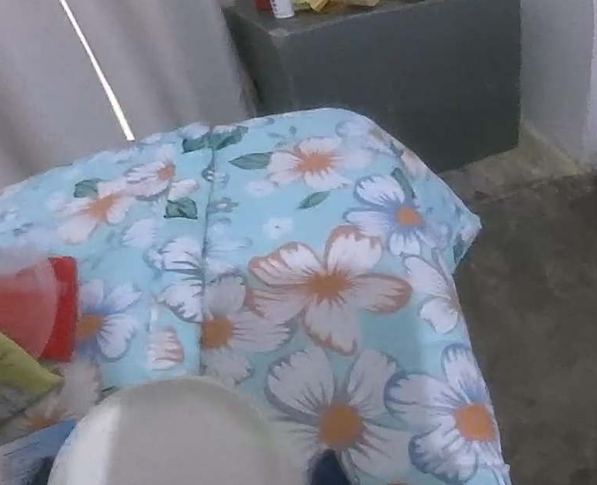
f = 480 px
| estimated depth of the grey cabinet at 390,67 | 83.1 cm |
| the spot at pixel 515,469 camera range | 58.1 cm |
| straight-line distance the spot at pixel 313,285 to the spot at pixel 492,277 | 70.1 cm |
